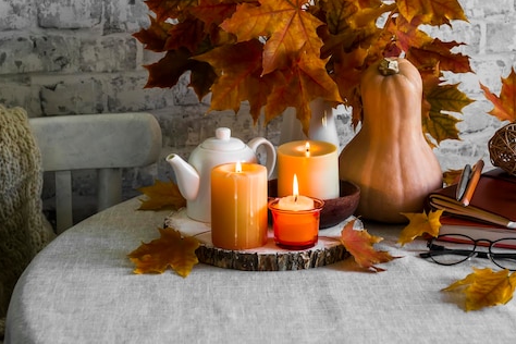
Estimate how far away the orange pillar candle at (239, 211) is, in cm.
103.5
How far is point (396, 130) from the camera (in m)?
1.152
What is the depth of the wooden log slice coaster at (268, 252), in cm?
102.1
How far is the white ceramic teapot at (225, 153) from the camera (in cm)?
111.9
